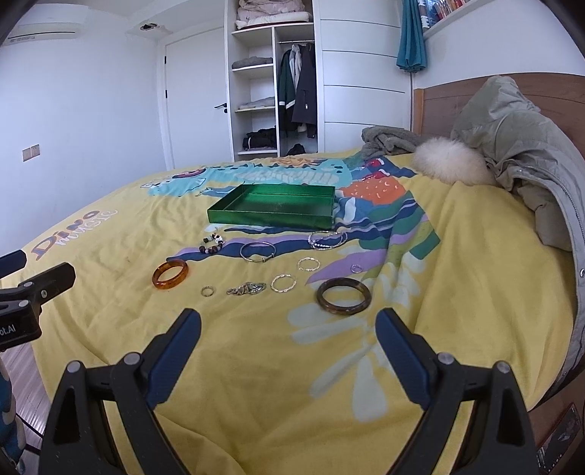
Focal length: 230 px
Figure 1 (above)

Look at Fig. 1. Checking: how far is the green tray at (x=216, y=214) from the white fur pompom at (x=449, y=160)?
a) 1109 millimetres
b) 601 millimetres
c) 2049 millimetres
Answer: b
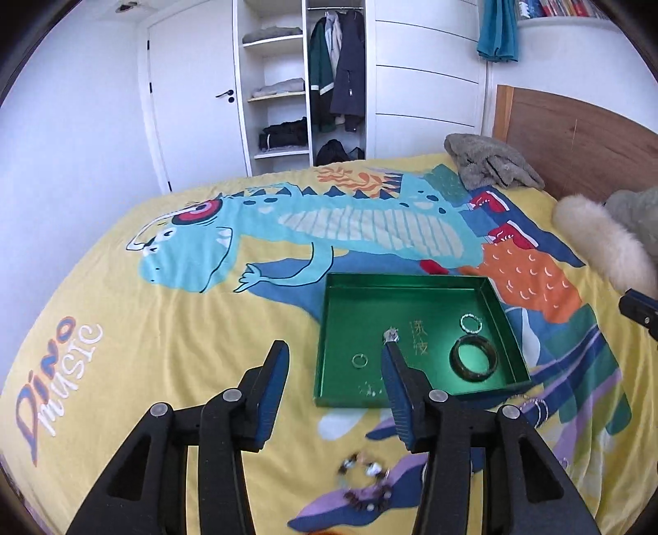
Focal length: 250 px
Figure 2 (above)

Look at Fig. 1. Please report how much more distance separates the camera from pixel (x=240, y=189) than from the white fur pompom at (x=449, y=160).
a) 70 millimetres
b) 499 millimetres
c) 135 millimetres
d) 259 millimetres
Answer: d
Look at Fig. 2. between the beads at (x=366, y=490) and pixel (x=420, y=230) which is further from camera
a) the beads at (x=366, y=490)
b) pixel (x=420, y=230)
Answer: b
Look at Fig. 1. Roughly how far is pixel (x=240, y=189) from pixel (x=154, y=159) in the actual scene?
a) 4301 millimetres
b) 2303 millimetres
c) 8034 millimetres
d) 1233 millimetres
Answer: b
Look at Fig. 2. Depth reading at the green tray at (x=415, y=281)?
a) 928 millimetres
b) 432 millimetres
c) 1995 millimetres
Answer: b
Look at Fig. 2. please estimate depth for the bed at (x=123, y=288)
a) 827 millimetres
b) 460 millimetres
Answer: b
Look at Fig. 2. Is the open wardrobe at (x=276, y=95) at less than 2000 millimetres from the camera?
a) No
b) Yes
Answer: b
